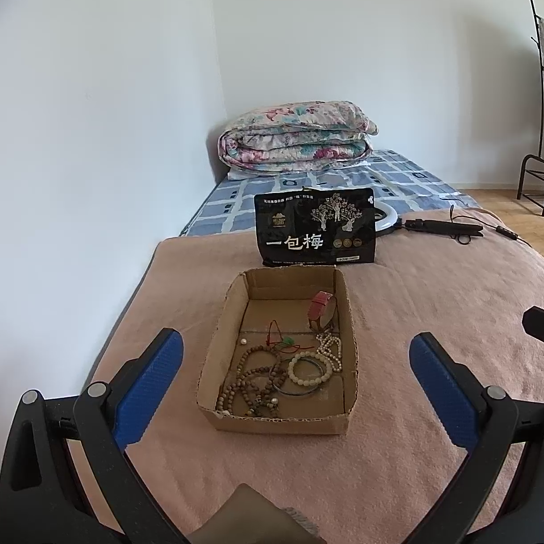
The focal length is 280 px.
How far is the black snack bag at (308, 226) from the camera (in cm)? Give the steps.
Physical size ≈ 23.5 cm
Edges: (255, 228), (375, 225)
Apparent size = √((375 − 255)² + (228 − 225)²) = 120 px
Distance from the camera = focal length × physical size / apparent size = 280 × 23.5 / 120 = 54.8 cm
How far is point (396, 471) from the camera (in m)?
0.209
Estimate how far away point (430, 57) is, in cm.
132.3
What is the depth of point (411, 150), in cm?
167.6
